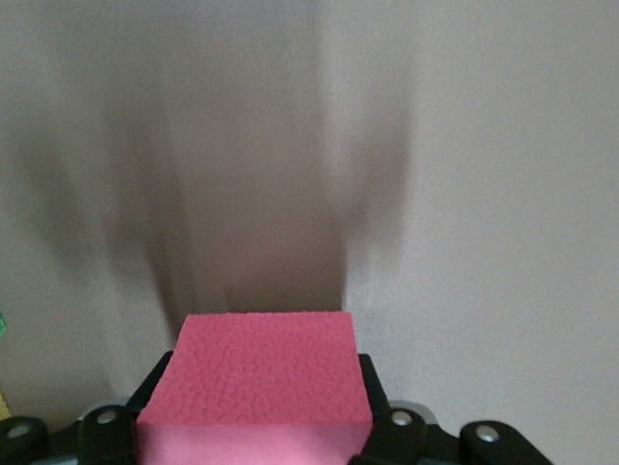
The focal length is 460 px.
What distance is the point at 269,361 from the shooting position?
0.13 m

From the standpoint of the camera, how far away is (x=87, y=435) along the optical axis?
0.349 feet

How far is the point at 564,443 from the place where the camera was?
0.702ft

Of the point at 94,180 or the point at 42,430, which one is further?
the point at 94,180

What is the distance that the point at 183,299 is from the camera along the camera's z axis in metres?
0.17

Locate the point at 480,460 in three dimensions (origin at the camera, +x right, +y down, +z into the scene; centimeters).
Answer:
(3.7, 5.0, 10.1)

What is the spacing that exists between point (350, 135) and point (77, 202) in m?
0.10

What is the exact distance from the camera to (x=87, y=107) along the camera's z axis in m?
0.14

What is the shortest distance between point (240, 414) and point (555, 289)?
0.449 feet

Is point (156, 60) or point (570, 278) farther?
point (570, 278)

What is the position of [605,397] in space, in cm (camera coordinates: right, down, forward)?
(13.1, 7.3, 20.6)

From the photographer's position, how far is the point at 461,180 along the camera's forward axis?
0.536ft

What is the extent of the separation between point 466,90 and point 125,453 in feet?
0.47

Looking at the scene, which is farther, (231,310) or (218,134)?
(231,310)

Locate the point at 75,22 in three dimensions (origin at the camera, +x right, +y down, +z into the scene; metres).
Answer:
(-0.072, -0.065, 0.135)

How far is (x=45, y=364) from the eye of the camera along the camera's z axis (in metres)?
0.18

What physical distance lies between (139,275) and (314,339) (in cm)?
7.1

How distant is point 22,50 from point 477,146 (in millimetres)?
153

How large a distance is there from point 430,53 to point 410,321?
0.330 ft

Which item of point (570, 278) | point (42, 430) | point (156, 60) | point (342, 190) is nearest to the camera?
point (42, 430)

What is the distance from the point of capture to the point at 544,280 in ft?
0.59

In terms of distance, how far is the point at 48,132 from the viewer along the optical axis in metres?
0.15

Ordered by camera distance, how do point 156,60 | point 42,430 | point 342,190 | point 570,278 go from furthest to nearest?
point 570,278
point 342,190
point 156,60
point 42,430
